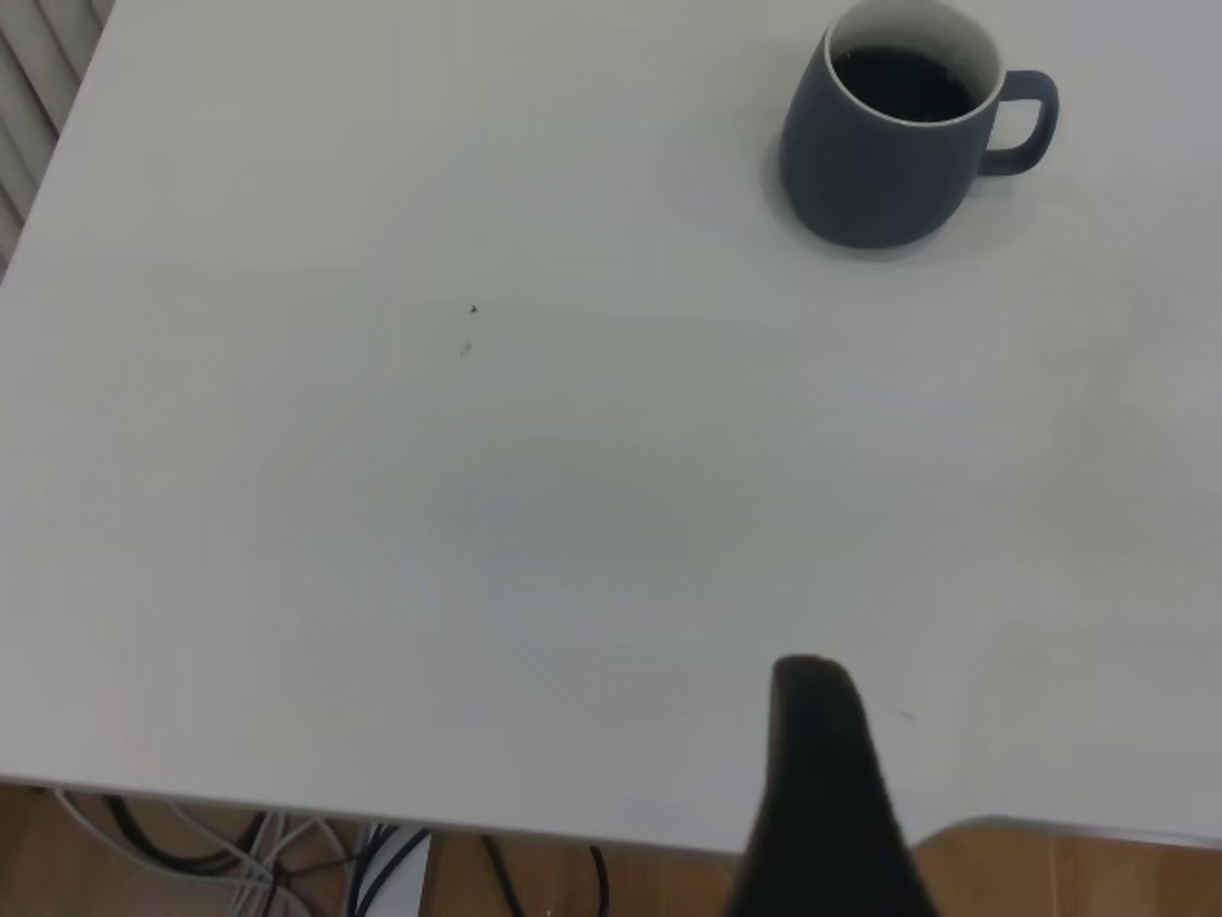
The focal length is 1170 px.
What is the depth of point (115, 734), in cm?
45.2
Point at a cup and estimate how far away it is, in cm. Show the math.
Pixel: (905, 85)
Edges: (811, 63), (971, 184)
Apparent size = √((971 - 811)² + (184 - 63)²) = 201 px
True size ≈ 9.5 cm
Distance from the camera = focal length × true size / apparent size = 1170 × 9.5 / 201 = 55.3 cm
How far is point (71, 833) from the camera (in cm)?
132.6
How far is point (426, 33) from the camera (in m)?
0.603
